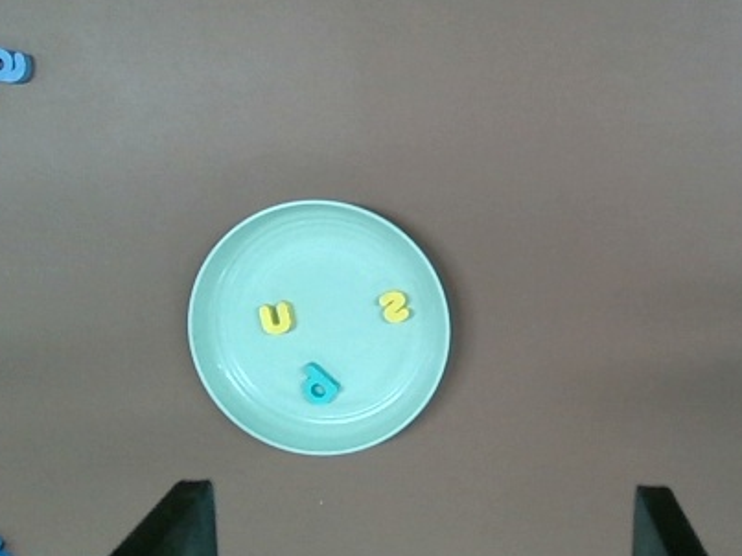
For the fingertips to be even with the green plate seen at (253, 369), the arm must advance 39 centimeters.
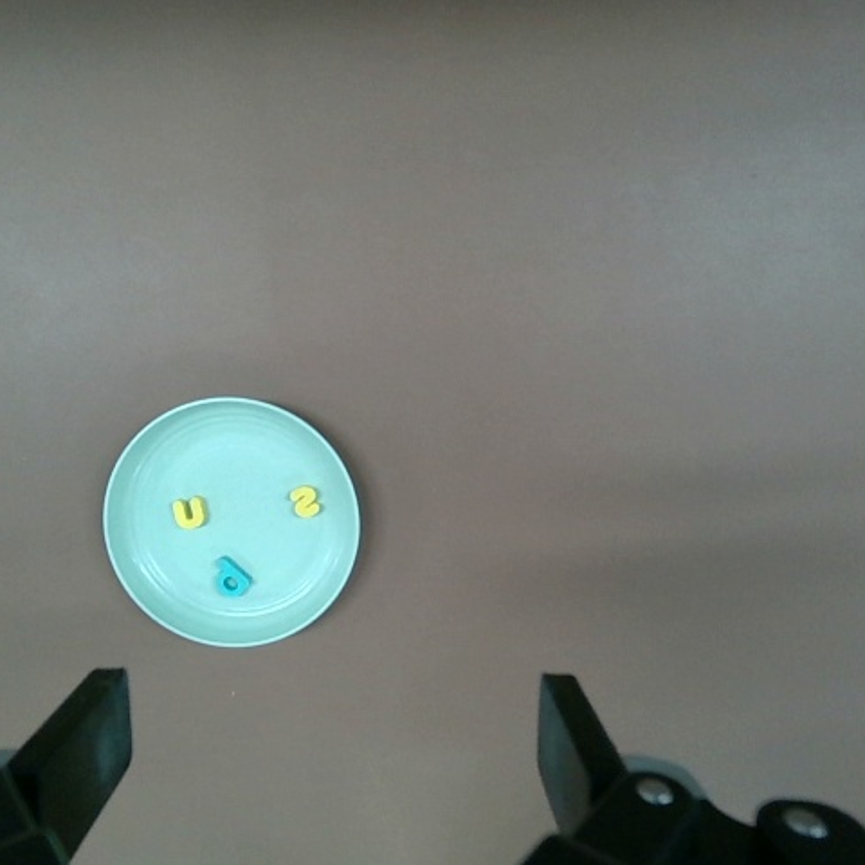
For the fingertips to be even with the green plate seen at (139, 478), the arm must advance 39 centimeters.
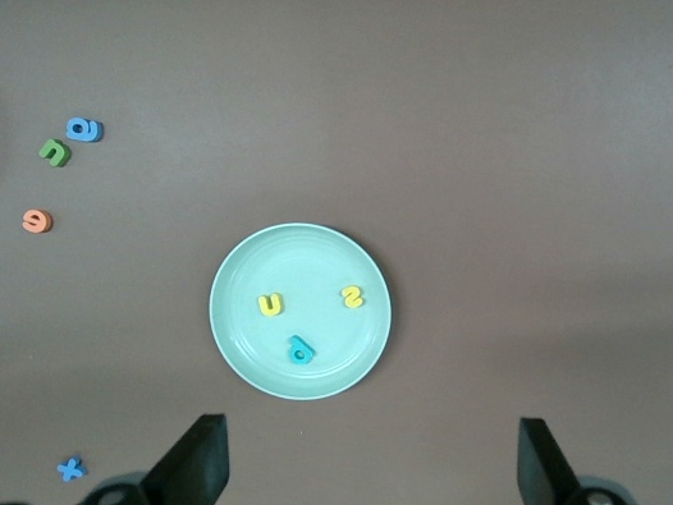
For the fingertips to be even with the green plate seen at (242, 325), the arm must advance 39 centimeters.
